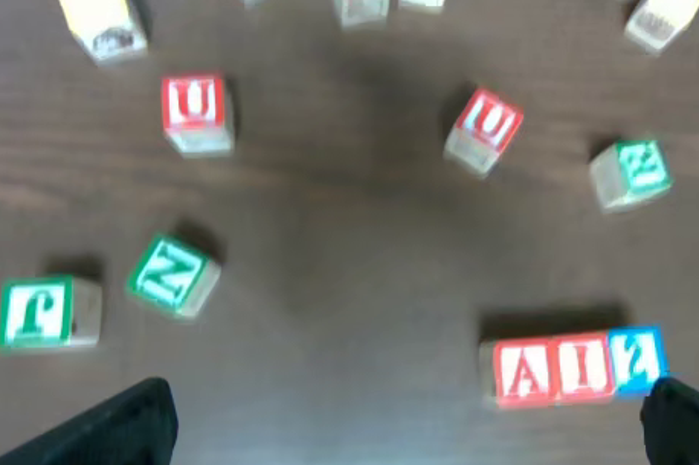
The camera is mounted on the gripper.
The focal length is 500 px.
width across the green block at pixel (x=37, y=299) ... 3 centimetres.
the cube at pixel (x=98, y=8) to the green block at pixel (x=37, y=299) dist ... 15 centimetres.
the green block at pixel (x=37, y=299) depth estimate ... 22 centimetres.
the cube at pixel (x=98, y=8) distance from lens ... 26 centimetres.
